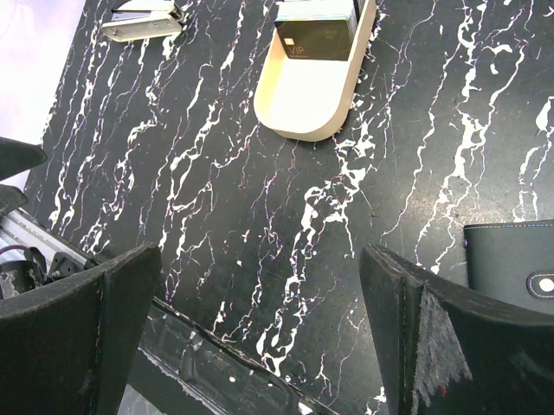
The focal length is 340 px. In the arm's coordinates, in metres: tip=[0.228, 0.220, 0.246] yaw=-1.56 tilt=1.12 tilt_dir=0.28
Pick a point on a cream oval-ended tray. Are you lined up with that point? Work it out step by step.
Cream oval-ended tray: pixel (303, 98)
Going straight down, the gripper lands at: (371, 261)
Gap right in the picture ≈ -0.067 m
Gap up in the picture ≈ 0.192 m
Picture right, in the arm's axes = (cos(yaw), sin(yaw)) = (cos(-1.56), sin(-1.56)) = (0.011, -1.000)
Picture up, in the arm's axes = (-sin(yaw), cos(yaw)) = (1.000, 0.011)
Move = gap right × picture right + gap up × picture up = -0.067 × (0.011, -1.000) + 0.192 × (1.000, 0.011) = (0.191, 0.069) m
New position = tip + move = (0.228, 0.220) + (0.191, 0.069) = (0.419, 0.289) m
Length of the move = √(0.191² + 0.069²) = 0.203 m
Lined up (within 0.02 m)? 0.203 ≥ 0.02, so no
